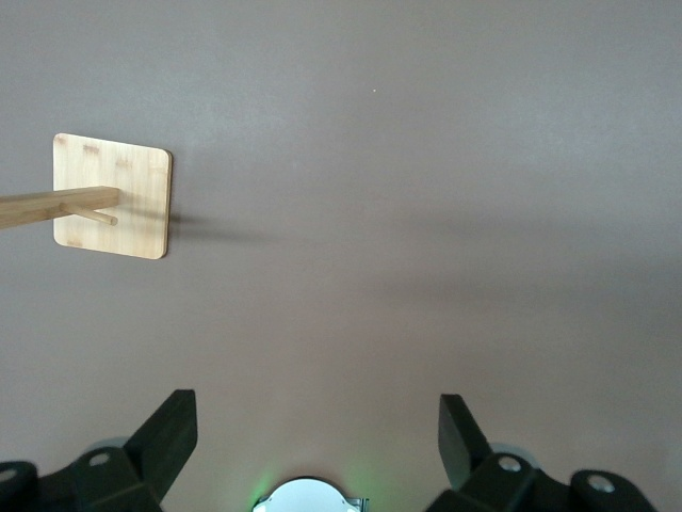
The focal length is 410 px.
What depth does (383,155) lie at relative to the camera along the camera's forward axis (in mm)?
587

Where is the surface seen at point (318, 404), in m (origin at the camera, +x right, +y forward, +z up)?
(-0.043, 0.677, -0.236)

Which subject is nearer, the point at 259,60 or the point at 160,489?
the point at 160,489

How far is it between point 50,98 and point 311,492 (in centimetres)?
71.4

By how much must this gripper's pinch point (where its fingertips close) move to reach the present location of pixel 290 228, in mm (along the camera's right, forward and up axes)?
(-69, 446, 109)

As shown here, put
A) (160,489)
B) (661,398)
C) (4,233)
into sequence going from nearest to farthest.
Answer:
(160,489) < (4,233) < (661,398)

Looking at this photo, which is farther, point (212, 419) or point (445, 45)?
point (212, 419)

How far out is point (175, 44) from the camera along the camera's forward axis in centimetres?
55.2

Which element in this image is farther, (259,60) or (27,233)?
(27,233)

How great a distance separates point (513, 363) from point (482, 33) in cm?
49.1

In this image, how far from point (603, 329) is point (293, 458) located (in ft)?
1.804

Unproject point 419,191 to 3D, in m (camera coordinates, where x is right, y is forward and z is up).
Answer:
(0.109, 0.600, 0.100)

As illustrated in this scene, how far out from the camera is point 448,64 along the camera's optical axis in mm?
560

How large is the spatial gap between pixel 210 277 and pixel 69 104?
307 mm

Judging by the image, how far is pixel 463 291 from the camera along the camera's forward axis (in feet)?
2.082

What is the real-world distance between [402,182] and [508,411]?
1.370 feet

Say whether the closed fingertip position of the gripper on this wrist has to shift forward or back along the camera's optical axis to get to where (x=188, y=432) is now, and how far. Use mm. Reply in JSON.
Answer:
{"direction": "back", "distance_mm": 19}

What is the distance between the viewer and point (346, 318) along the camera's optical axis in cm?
64.3

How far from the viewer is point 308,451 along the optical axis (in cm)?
69.7

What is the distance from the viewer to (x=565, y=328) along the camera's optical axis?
64.9 cm

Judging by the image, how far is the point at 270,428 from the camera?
68.6 centimetres

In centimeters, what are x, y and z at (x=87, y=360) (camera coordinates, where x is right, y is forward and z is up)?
(-41.1, 65.6, -15.9)

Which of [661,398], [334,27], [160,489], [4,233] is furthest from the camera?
[661,398]

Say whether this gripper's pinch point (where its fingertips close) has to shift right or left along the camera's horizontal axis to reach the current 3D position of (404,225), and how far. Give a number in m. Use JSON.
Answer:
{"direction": "right", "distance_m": 0.099}

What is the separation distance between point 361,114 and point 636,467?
29.61 inches

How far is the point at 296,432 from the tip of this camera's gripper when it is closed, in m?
0.575

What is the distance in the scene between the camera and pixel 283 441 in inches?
27.26
